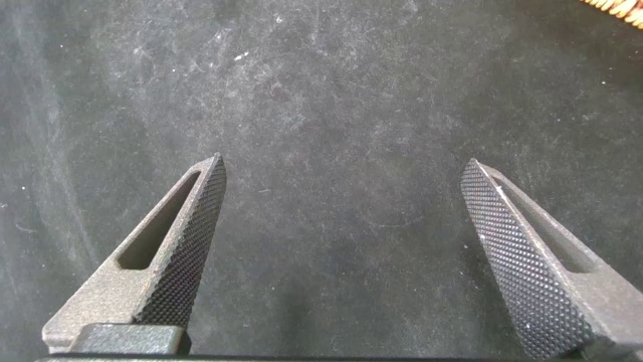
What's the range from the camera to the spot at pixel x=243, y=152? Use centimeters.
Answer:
21.7 centimeters.
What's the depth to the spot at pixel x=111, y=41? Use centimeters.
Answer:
28.0 centimeters.
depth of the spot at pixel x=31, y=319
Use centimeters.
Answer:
24.0 centimeters.
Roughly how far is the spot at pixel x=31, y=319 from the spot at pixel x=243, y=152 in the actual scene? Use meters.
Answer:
0.205 meters.
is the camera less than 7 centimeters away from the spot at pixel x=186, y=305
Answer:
Nope.
